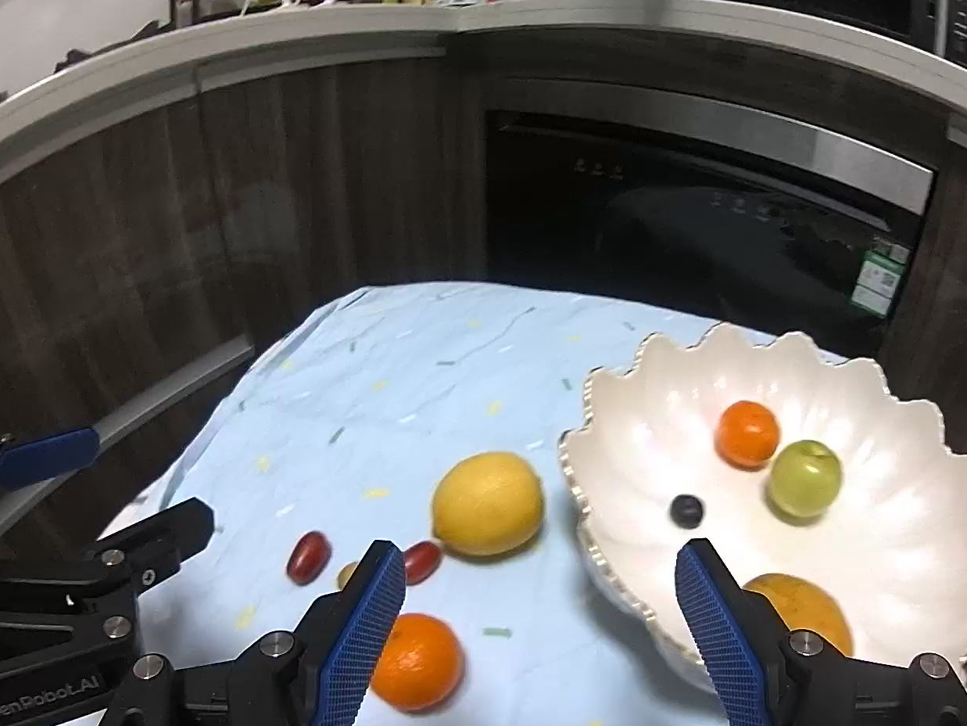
The span of the yellow lemon at [491, 502] from edge to edge is 2.3 in.
Measured in 3D, the distance from the blueberry at [686, 509] to the white scalloped bowl at [907, 551] is 6.3 in.
